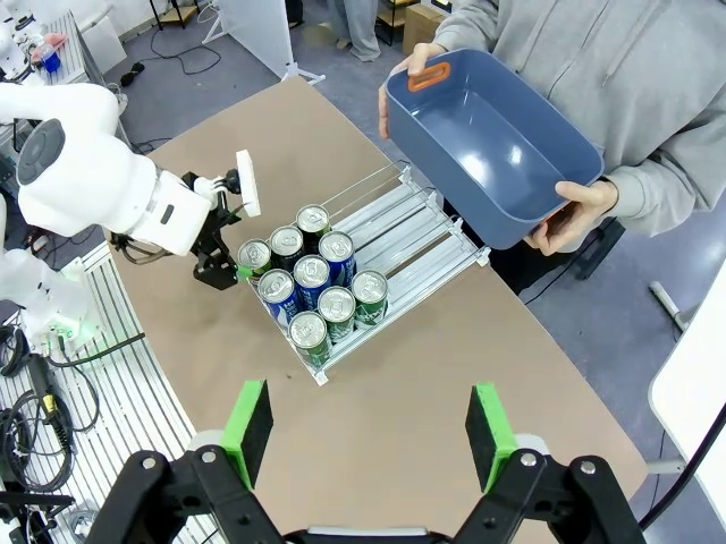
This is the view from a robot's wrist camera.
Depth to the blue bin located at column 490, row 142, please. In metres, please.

0.578 metres

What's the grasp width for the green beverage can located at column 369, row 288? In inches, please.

1.7 inches

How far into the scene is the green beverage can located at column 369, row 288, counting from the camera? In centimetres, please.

56.6 centimetres

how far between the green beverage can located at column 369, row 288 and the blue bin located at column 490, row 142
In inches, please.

11.4 inches

